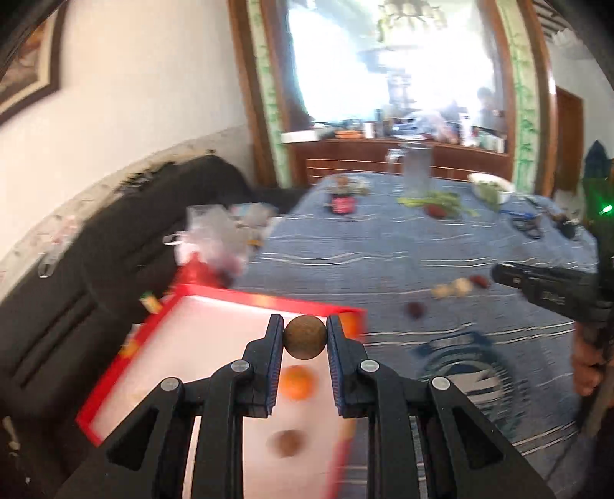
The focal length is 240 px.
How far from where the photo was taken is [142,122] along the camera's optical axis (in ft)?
2.959

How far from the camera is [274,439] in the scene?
0.153 m

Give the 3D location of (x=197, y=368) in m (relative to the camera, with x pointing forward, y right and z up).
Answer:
(0.231, -0.122, -0.124)

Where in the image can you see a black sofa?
[96, 261]

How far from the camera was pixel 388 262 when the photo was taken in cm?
36.6

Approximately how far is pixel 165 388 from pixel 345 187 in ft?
1.689

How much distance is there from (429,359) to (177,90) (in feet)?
5.424

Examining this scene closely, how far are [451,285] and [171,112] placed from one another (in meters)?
1.540

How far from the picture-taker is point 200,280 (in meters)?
0.690

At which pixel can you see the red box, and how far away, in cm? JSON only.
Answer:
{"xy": [215, 299], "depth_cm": 32.1}

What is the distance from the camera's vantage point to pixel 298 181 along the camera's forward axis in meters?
1.419

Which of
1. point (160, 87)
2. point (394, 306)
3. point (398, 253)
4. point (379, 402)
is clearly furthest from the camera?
point (160, 87)

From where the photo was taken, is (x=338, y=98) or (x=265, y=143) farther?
(x=265, y=143)

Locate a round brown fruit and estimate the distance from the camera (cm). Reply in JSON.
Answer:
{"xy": [305, 342], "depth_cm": 10.8}

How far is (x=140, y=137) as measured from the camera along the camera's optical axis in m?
0.925

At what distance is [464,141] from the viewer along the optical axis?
0.818 meters

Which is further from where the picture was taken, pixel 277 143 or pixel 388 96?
pixel 277 143

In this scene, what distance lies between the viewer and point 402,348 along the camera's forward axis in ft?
0.786

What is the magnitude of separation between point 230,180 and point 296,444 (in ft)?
4.391

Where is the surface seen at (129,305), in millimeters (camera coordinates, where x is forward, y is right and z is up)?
(746, -700, -182)
